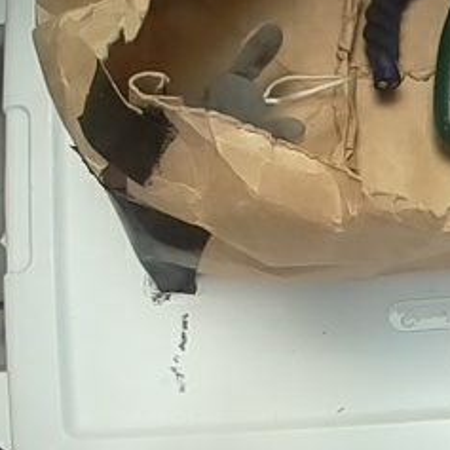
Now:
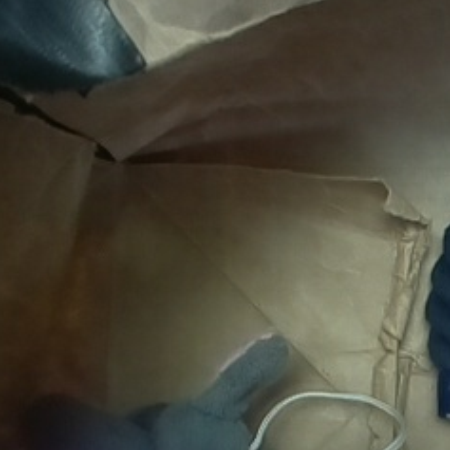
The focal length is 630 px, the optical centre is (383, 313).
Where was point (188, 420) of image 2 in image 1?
[226, 77]
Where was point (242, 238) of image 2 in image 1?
[247, 6]
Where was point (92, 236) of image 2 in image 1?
[154, 8]
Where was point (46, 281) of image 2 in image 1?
hidden
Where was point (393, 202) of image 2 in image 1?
out of view
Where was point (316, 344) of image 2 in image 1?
[297, 64]
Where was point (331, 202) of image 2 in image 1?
out of view
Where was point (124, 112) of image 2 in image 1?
out of view
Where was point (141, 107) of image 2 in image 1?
out of view
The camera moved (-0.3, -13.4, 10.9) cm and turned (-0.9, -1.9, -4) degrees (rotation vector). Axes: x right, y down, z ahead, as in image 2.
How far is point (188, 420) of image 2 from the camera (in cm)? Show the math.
In image 1: (226, 77)
Lens distortion: small
Without the rotation = (226, 77) rotated by (0.9, 1.9, 4) degrees = (264, 58)
Shift in y = 58 - 420 = -362 px
Pixels from centre = 58 - 313 = -255 px
Depth = (focal length * move down - pixels from centre * move ahead) / shift = (630 * (-13.4) - (-255) * 10.9) / (-362) = (-8442 - (-2779.5)) / (-362) = -5662.5 / (-362) = 15.6 cm
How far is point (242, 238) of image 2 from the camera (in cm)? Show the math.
In image 1: (247, 6)
Lens distortion: too large to triangulate
Depth by eye: about 18.8 cm
